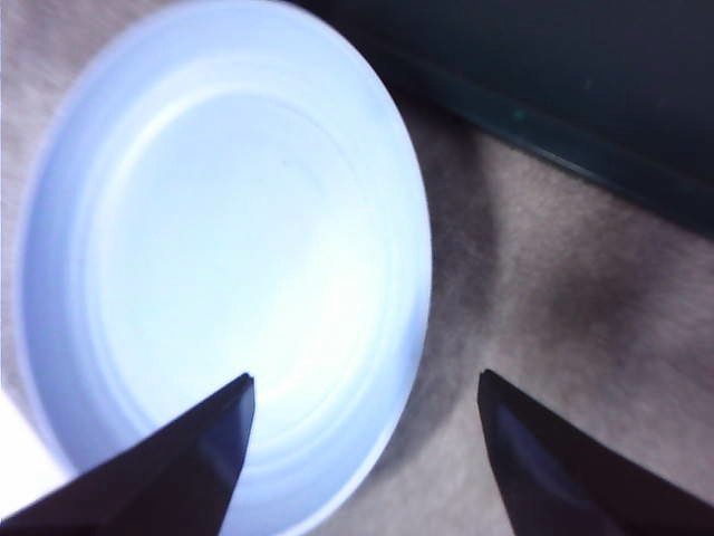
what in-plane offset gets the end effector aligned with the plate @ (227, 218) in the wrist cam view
left by 57 mm and up by 16 mm
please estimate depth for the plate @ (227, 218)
205 mm
